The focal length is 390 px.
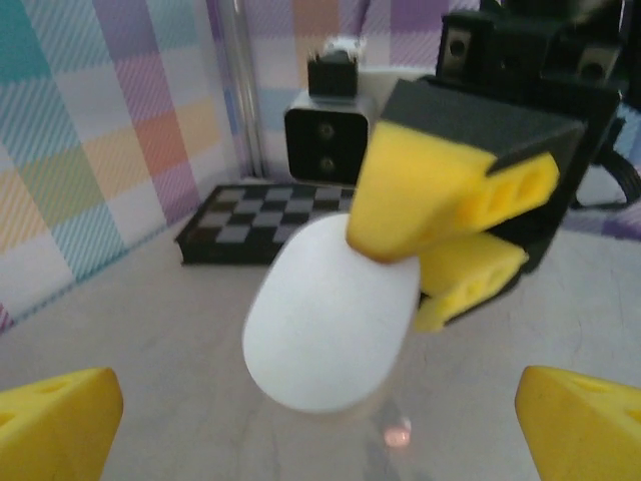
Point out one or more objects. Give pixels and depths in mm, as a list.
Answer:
- case [331,316]: 95 mm

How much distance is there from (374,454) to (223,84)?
686 millimetres

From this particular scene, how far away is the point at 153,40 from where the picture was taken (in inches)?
23.74

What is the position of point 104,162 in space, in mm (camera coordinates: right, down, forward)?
(-307, -115, 570)

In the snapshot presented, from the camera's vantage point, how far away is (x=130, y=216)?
623 mm

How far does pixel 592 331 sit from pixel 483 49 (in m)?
0.38

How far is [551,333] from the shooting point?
39.8 centimetres

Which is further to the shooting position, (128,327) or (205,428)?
(128,327)

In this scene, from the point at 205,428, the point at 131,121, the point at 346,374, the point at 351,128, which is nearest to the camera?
the point at 346,374

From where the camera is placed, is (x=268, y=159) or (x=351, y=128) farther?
(x=268, y=159)

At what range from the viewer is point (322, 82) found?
17.9 cm

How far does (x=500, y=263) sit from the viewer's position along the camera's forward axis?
13.2 centimetres

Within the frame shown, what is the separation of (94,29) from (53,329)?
15.51 inches

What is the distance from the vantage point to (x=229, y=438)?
0.33 m

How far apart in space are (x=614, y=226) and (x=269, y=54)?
646mm

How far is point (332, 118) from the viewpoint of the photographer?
0.581 feet

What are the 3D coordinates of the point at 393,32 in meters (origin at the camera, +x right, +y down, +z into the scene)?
(0.123, -0.328, 0.612)

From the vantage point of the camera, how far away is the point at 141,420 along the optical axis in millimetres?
352
